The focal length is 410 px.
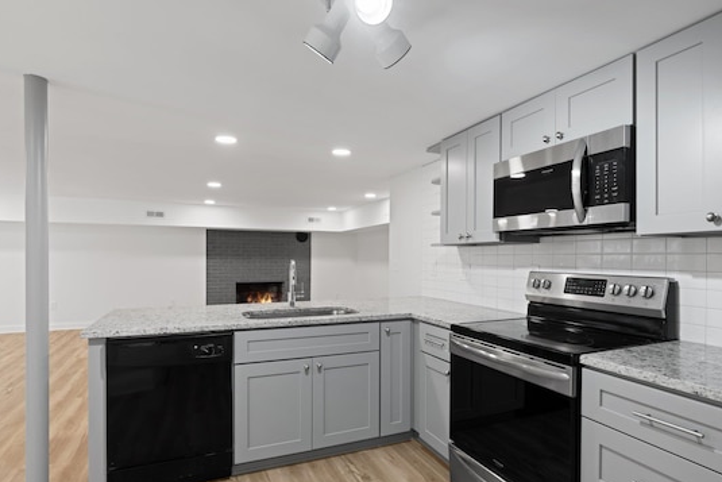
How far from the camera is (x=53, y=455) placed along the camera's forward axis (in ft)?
8.49

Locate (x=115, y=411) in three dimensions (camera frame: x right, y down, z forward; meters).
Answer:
(-1.27, 0.88, 2.07)

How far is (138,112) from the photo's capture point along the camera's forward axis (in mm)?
2695

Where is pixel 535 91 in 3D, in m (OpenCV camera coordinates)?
(0.96, -0.82, 2.30)

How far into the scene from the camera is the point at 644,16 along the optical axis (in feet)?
5.30

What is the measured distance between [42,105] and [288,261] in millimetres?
6310

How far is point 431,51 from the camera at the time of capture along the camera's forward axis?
1.88 meters

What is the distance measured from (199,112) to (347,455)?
2.45m

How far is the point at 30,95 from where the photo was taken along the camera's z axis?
2.13 m

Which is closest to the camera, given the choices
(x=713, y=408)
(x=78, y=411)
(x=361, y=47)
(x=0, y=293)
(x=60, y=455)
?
(x=713, y=408)

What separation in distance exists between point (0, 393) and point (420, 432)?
3908 millimetres

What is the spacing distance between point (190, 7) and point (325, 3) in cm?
52

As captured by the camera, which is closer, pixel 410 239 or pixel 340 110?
pixel 340 110

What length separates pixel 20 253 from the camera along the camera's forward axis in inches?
259

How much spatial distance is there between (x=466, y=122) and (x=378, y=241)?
592 cm

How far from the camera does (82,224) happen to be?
687 cm

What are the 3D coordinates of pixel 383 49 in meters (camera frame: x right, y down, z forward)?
(0.08, -0.67, 1.46)

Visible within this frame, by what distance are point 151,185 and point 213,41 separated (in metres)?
4.15

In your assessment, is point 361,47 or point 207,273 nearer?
point 361,47

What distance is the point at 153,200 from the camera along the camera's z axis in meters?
6.72

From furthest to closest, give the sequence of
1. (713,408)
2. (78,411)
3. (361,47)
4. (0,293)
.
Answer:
(0,293) > (78,411) > (361,47) > (713,408)

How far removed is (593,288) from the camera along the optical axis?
2.20 meters

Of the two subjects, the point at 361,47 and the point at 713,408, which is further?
the point at 361,47
